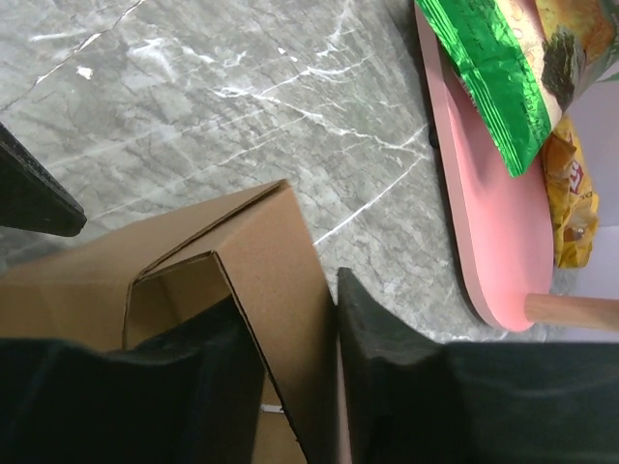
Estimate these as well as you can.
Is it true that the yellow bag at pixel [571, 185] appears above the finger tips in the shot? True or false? True.
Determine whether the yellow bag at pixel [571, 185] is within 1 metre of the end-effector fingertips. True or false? True.
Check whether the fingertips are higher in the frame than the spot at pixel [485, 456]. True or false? True.
